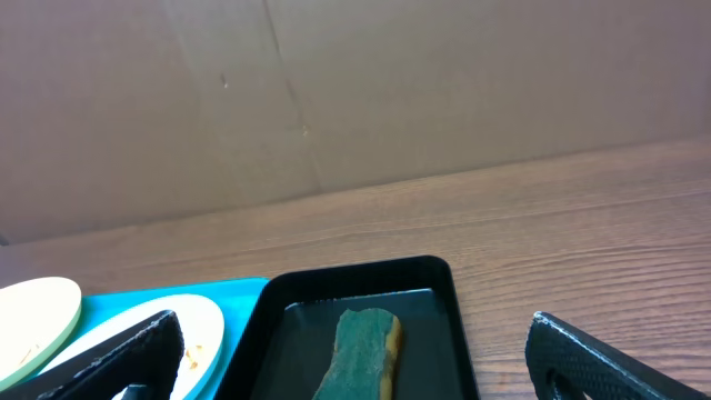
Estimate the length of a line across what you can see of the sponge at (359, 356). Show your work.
Actual size: about 4.9 cm
Edges: (333, 352), (395, 362)
Size in pixels = sqrt((395 - 333)^2 + (362 - 352)^2) = 63 px
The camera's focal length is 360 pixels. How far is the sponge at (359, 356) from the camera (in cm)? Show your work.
Depth = focal length * actual size / size in pixels = 360 * 4.9 / 63 = 28.0 cm
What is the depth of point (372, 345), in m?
0.288
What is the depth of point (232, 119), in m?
0.603
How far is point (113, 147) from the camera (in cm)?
65.2
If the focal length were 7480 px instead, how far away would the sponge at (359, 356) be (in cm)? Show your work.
Depth = focal length * actual size / size in pixels = 7480 * 4.9 / 63 = 581.8 cm
